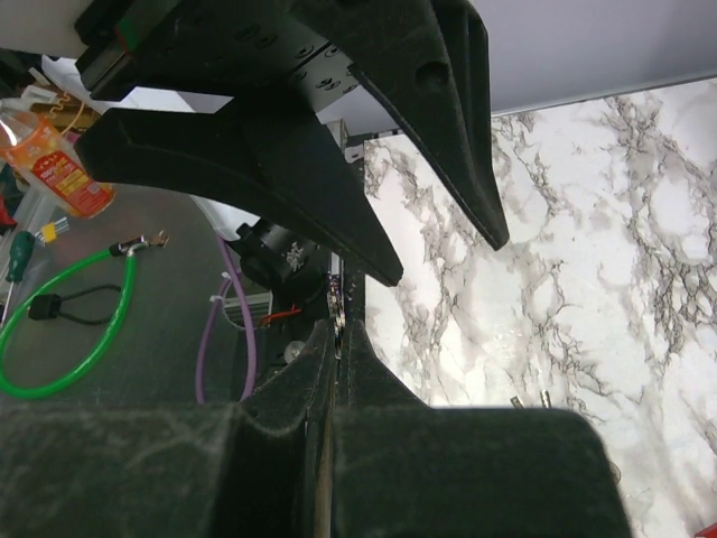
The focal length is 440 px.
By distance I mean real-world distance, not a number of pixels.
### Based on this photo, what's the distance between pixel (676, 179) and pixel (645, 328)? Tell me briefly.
The distance is about 19.7 centimeters.

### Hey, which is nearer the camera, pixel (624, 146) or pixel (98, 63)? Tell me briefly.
It's pixel (98, 63).

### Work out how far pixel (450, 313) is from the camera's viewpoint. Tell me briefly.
Roughly 47.8 centimeters from the viewpoint.

